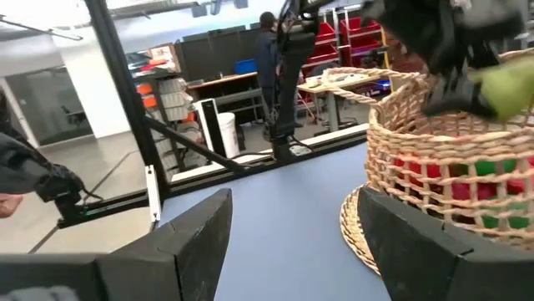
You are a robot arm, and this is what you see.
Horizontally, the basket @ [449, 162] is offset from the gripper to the right.
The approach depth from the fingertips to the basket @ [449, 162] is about 17.1 cm.
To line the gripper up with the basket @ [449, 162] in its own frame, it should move 18.4 cm right and 5.6 cm down.
